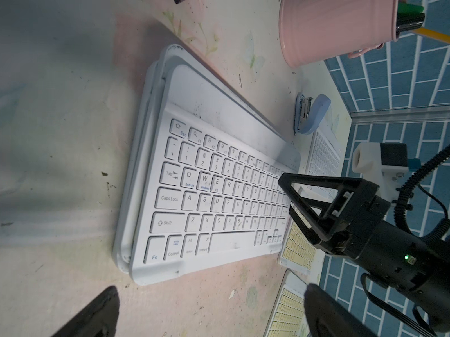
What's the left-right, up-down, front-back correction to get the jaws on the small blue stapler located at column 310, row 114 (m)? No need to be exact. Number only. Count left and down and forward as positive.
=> (-0.16, -0.04, 0.25)
